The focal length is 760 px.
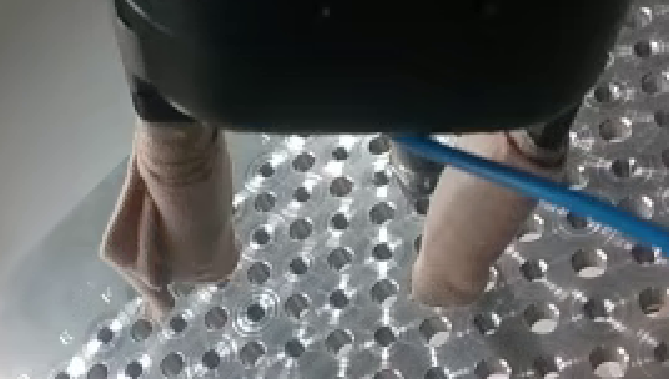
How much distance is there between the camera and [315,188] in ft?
0.844

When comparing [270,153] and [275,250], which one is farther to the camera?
[270,153]

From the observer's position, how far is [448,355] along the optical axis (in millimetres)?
206

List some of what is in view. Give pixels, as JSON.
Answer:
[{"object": "cable", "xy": [627, 230]}]

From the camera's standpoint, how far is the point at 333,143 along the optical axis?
266 mm

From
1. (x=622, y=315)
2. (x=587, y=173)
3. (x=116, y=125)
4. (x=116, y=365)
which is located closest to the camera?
(x=622, y=315)

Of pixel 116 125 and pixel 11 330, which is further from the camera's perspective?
pixel 116 125

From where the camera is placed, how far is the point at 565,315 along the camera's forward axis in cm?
20.1

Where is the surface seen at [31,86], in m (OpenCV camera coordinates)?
(-0.651, -0.223, 1.603)

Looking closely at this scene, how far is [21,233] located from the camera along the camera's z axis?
135.1cm

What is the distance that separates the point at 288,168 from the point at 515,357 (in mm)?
106

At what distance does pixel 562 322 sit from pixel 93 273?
163 mm

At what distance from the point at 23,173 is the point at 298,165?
1.317 m

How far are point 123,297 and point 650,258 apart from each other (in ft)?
0.547

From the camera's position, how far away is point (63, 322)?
26.3cm

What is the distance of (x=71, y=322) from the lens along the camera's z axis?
0.262 metres

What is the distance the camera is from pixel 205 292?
249 millimetres

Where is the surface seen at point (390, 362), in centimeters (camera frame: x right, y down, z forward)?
(1.6, 4.8, 21.1)
